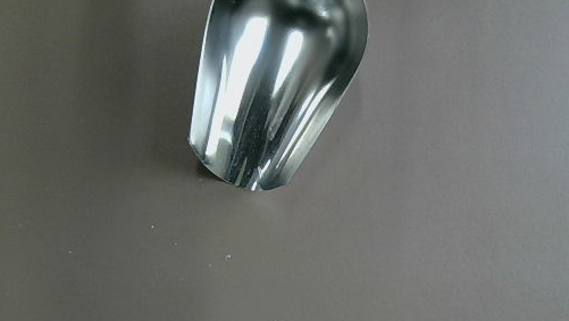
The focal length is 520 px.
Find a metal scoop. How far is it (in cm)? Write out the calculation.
Location: (274, 67)
Opposite edges: (201, 49), (352, 78)
Apparent span = sqrt((352 - 201)^2 + (78 - 49)^2) = 154 px
True span ≈ 9.3 cm
Depth = focal length * true span / apparent span = 520 * 9.3 / 154 = 31.4 cm
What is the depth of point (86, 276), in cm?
33.8
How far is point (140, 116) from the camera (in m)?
0.347
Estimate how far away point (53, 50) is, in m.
0.346
